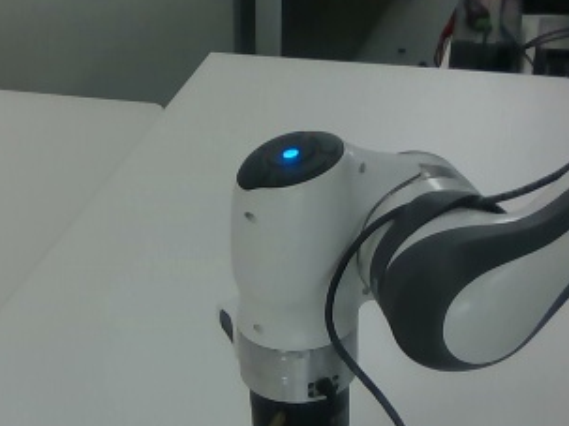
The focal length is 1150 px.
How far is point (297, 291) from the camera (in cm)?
75.6
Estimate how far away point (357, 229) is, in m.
0.761
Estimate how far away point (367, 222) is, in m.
0.765
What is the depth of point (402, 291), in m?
0.704
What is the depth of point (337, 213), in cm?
73.4
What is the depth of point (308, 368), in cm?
79.4
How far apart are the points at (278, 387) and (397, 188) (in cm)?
16.0
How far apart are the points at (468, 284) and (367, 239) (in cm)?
9.9
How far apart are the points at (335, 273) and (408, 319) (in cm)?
7.0
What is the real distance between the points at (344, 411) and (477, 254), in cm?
20.2
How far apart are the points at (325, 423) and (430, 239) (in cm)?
18.4
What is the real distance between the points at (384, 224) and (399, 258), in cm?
3.7
